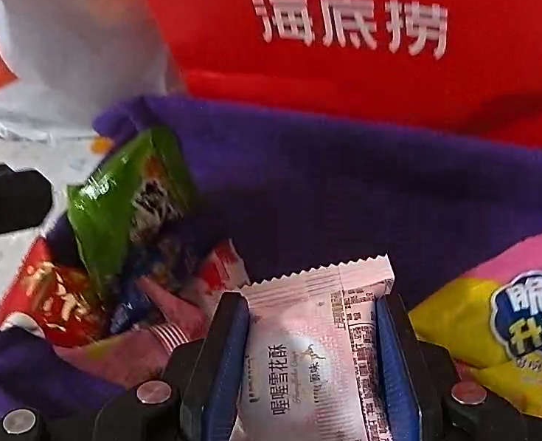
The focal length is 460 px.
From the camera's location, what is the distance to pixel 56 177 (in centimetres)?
31.8

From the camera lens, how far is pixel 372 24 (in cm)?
18.8

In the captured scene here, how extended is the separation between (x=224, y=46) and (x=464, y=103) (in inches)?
5.19

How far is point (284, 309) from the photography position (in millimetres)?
121

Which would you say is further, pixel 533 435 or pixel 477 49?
pixel 477 49

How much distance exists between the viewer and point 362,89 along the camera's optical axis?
0.738 ft

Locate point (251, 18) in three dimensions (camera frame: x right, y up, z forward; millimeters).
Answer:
(-11, 101, 214)

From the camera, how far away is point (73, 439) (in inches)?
2.90

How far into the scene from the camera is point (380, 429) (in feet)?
0.311

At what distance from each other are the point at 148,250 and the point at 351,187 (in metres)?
0.111

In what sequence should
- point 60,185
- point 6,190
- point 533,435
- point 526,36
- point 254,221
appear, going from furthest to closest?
1. point 60,185
2. point 254,221
3. point 526,36
4. point 6,190
5. point 533,435

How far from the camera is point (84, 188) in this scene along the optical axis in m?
0.208

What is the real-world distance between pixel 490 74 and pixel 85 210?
0.202 meters

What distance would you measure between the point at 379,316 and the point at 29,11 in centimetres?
25.3

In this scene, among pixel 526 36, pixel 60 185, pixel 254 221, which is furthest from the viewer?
pixel 60 185

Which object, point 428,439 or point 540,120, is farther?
point 540,120

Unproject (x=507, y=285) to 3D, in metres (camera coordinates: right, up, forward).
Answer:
(0.087, -0.025, 0.150)

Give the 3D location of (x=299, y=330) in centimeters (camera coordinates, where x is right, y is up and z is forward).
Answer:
(0.7, -2.8, 11.3)

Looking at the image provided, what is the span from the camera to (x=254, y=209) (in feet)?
0.833

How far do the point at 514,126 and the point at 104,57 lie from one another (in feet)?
0.817

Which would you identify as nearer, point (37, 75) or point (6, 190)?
point (6, 190)

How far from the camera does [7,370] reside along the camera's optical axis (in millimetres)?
198

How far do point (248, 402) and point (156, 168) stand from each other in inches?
5.27
